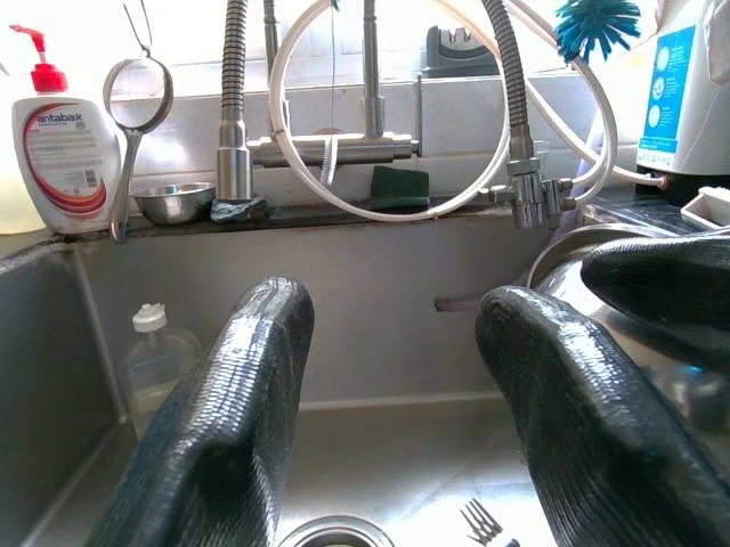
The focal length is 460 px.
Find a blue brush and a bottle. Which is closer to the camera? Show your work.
Blue brush: at (591, 22), depth ≈ 33.1 cm
Bottle: at (64, 133), depth ≈ 44.2 cm
Comparison: 33.1 < 44.2
Closer: blue brush
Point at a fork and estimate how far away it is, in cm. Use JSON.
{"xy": [485, 529], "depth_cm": 37.9}
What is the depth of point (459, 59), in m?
0.518
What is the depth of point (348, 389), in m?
0.532
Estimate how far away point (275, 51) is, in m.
0.443
